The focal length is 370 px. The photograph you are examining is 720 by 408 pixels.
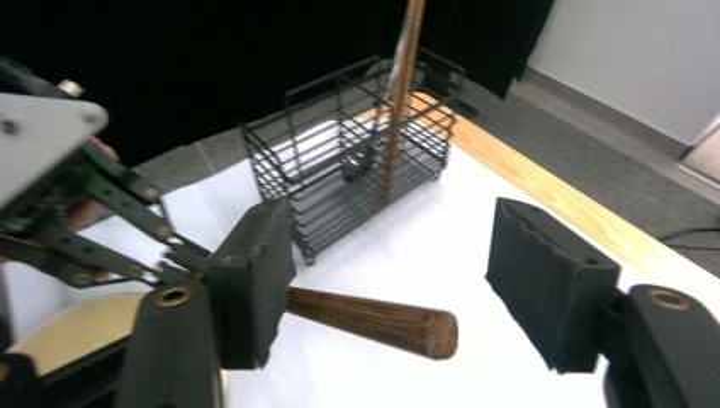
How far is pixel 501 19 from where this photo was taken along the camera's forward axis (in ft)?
4.139

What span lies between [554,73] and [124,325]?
1911 millimetres

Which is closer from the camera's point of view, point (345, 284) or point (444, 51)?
point (345, 284)

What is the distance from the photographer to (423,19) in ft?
4.817

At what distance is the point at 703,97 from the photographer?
1.305 metres

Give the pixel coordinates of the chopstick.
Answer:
(374, 317)

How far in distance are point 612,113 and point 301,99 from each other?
1.306m

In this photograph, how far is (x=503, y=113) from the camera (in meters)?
1.657

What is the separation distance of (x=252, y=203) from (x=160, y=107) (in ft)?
3.055

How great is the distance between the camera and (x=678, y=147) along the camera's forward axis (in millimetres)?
1422

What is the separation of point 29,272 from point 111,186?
10.68 inches

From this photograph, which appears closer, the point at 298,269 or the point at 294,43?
the point at 298,269

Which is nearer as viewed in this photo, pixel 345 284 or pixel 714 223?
pixel 345 284

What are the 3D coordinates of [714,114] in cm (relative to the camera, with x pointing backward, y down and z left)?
(-130.5, -31.3, -126.3)

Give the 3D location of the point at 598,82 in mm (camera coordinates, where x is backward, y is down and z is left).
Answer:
(-1550, -510, -1015)

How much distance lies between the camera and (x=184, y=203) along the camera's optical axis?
429 mm

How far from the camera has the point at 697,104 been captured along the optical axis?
1328 mm

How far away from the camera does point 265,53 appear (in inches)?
48.72
